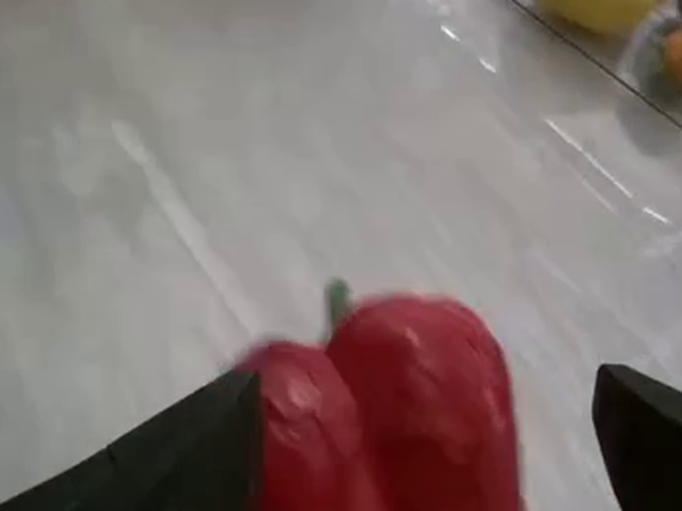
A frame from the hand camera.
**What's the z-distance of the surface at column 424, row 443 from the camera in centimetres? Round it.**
13 cm

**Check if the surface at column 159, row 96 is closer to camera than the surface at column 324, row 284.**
nope

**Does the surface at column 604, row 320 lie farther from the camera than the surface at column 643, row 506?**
yep

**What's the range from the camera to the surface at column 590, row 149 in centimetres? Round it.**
28 cm

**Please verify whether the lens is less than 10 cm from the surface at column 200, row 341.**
nope

